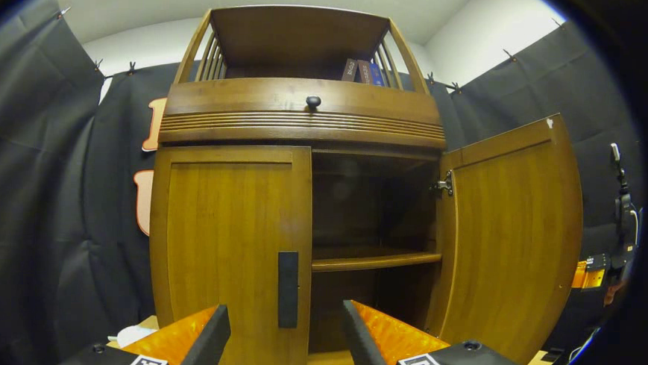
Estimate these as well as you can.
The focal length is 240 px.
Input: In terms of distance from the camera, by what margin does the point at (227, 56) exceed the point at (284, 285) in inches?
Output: 19.0 inches.
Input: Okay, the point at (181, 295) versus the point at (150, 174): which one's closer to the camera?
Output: The point at (181, 295).
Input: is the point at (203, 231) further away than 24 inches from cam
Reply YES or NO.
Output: NO.
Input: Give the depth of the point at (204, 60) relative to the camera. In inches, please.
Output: 22.2 inches.
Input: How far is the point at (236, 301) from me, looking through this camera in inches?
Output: 13.0 inches.
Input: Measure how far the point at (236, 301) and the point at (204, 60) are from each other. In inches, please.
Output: 28.4 inches.
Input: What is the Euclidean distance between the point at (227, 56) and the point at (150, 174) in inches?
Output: 25.4 inches.
